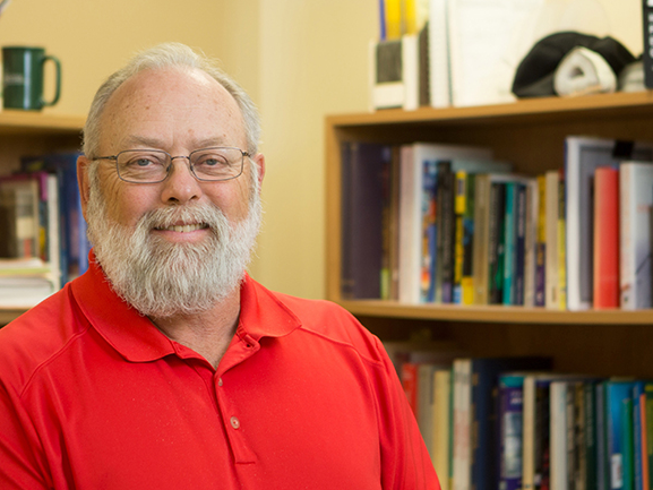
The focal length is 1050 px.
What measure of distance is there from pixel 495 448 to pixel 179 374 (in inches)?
42.6

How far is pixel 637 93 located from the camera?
1.99m

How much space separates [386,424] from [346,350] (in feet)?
0.40

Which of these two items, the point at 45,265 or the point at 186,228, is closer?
the point at 186,228

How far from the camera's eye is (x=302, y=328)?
154 centimetres

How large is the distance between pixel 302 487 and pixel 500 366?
104 centimetres

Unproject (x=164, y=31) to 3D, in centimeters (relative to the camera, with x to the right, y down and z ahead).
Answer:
(-44, -58, 283)

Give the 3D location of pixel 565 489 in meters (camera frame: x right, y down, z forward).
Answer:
(0.48, 0.49, 2.13)

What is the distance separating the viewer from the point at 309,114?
295 centimetres

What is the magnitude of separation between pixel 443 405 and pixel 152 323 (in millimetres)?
1040

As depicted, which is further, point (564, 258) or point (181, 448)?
point (564, 258)

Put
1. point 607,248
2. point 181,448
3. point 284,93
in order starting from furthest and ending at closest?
point 284,93 → point 607,248 → point 181,448

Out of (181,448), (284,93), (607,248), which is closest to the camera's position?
(181,448)

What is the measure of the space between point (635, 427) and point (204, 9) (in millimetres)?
1619

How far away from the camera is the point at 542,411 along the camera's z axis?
7.18 ft

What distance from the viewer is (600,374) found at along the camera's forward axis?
7.87 feet

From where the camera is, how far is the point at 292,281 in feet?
9.59

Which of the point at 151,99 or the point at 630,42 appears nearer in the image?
the point at 151,99

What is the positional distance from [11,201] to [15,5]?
57 cm

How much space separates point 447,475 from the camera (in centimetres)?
228

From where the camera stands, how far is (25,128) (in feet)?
7.51

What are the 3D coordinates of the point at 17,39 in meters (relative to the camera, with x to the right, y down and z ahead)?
(-0.76, -0.51, 2.59)

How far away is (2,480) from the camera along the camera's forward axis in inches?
47.8
